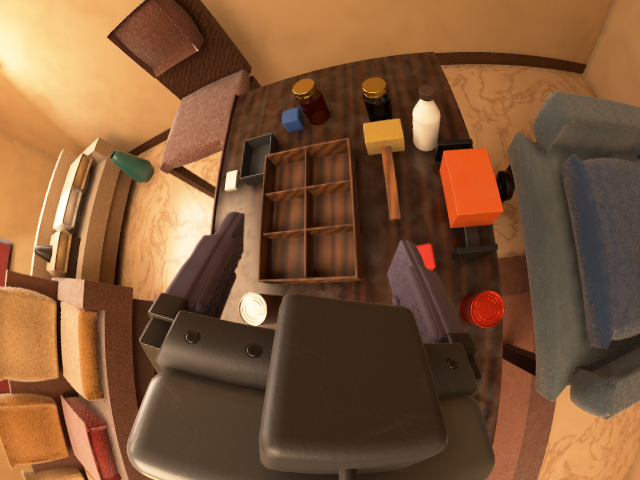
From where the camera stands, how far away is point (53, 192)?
1635mm

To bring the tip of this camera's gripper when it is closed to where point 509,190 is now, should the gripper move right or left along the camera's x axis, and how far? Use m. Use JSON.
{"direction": "right", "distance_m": 0.351}

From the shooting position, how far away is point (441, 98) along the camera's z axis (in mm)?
579

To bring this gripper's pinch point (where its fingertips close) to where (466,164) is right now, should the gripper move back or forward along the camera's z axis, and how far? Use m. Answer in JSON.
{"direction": "forward", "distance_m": 0.249}

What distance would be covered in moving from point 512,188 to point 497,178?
0.04 m

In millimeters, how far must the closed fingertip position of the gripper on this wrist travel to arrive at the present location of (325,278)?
354

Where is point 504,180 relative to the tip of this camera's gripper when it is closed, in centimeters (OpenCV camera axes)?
(34.4, -11.5, 23.2)

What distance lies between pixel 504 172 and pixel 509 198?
0.05 metres

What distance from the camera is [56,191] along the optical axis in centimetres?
167.2

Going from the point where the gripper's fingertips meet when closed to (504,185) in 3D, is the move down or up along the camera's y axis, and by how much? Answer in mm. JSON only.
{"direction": "up", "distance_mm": 105}

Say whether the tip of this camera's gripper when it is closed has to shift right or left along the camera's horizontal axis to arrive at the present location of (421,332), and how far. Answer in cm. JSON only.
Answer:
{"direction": "right", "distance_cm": 4.6}

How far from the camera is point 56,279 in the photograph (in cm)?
135.0

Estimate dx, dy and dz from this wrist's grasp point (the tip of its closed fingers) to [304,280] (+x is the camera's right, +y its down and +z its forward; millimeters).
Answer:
(-32, 79, 361)

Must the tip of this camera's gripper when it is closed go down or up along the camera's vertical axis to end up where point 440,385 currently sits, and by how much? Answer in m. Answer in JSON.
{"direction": "down", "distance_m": 0.039}

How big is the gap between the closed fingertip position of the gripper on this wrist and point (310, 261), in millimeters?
405

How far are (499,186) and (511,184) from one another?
0.03 meters

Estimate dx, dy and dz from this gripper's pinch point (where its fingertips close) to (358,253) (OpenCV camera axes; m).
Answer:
(0.077, 0.024, 0.359)

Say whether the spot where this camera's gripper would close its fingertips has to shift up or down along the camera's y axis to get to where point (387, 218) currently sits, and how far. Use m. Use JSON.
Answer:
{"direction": "up", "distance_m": 0.051}

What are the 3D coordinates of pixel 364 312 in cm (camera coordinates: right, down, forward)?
(1.0, 1.6, 5.4)

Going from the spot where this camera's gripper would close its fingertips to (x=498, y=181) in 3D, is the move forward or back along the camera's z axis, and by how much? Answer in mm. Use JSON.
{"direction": "forward", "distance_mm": 248}
